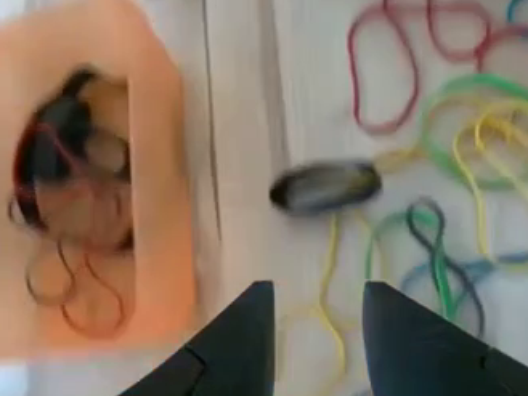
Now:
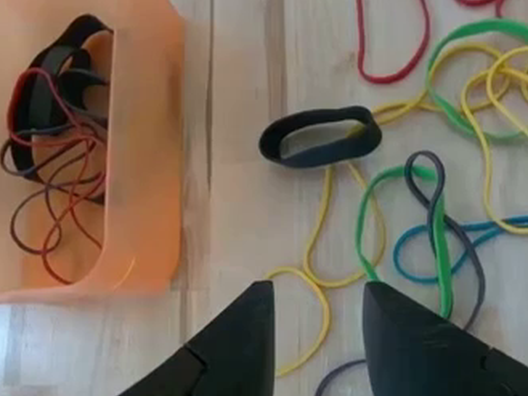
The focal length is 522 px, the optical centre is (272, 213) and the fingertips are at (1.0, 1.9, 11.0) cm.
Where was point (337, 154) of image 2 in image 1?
[341, 200]
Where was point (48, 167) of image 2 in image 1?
[57, 219]
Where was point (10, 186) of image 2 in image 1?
[21, 240]
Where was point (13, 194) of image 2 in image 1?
[26, 248]
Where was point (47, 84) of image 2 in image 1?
[51, 137]
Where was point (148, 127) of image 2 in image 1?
[162, 183]
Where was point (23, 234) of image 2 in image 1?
[39, 287]
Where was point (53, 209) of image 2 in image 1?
[67, 260]
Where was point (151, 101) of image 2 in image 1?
[162, 153]
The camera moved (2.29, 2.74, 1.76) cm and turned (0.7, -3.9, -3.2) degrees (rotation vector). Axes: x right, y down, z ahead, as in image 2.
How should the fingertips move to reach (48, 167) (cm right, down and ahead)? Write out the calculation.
In image 1: (57, 219)
Lens distortion: small
With the camera's turn undone = (57, 219) rotated by (-0.7, 3.9, 3.2) degrees = (97, 214)
Disparity in x = 97 - 48 = 49 px
Pixels from centre = 97 - 272 = -175 px
Depth = (focal length · move right - pixels from centre · move ahead) / disparity = (522 · 2.29 - (-175) · 1.76) / 49 = (1195.38 - (-308)) / 49 = 1503.38 / 49 = 30.7 cm
Right of the camera = (x - centre x) · depth / focal length = (48 - 272) · 30.7 / 522 = -13.2 cm
Down from the camera = (y - centre y) · depth / focal length = (167 - 213) · 30.7 / 522 = -2.7 cm
Offset = (right, down, depth) - fingertips = (-13.2, -2.7, 30.7) - (1.0, 1.9, 11.0) = (-14.2, -4.6, 19.7) cm
Between the fingers? no
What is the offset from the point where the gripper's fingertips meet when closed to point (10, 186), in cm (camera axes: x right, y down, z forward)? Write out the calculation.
In image 1: (21, 240)
Lens distortion: small
With the camera's turn undone = (21, 240) rotated by (-0.7, 3.9, 3.2) degrees = (62, 233)
Disparity in x = 62 - 10 = 52 px
Pixels from centre = 62 - 272 = -210 px
Depth = (focal length · move right - pixels from centre · move ahead) / disparity = (522 · 2.29 - (-210) · 1.76) / 52 = (1195.38 - (-369.6)) / 52 = 1564.98 / 52 = 30.1 cm
Right of the camera ≈ -15.2 cm
Down from the camera ≈ -1.5 cm
Offset = (right, down, depth) - fingertips = (-15.2, -1.5, 30.1) - (1.0, 1.9, 11.0) = (-16.2, -3.4, 19.1) cm
Between the fingers? no
